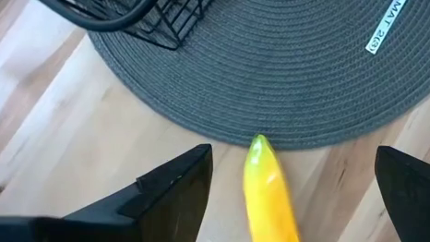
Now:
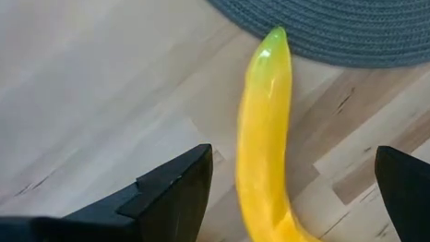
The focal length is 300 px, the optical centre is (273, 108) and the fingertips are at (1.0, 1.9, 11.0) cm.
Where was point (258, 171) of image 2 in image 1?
out of view
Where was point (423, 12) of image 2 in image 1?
[379, 74]
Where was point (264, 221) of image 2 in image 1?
out of view
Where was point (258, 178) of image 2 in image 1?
out of view
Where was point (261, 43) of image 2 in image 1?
[248, 152]
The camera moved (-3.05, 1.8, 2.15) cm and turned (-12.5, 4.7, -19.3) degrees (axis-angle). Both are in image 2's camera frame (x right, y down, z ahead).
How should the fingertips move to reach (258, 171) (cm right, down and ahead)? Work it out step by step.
In image 1: out of view, so can't triangulate
Depth by eye ≈ 19.3 cm
Right of the camera = (x − centre x) × depth ÷ focal length = (258 − 273) × 19.3 ÷ 300 = -1.0 cm
Down from the camera = (y − centre y) × depth ÷ focal length = (171 − 108) × 19.3 ÷ 300 = 4.1 cm
From the fingertips = (right, down, depth) − fingertips = (-1.0, 4.1, 19.3) − (1.0, 1.9, 11.0) = (-2.0, 2.2, 8.3) cm
Would the fingertips close on that exact spot? no
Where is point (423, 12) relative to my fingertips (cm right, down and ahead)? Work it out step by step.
In image 1: (379, 74)
Lens distortion: small
With the camera's turn undone = (379, 74) rotated by (12.5, -4.7, 19.3) degrees = (372, 42)
Disparity in x = 372 − 423 = -51 px
Pixels from centre = 372 − 273 = 99 px
Depth = (focal length × move right − pixels from centre × move ahead) ÷ disparity = (300 × (-3.05) − 99 × 2.15) ÷ (-51) = (-915 − 212.85) ÷ (-51) = -1127.85 ÷ (-51) = 22.1 cm
Right of the camera = (x − centre x) × depth ÷ focal length = (423 − 273) × 22.1 ÷ 300 = 11.1 cm
Down from the camera = (y − centre y) × depth ÷ focal length = (12 − 108) × 22.1 ÷ 300 = -7.1 cm
From the fingertips = (right, down, depth) − fingertips = (11.1, -7.1, 22.1) − (1.0, 1.9, 11.0) = (10.1, -9.0, 11.1) cm
Would the fingertips close on that exact spot? no
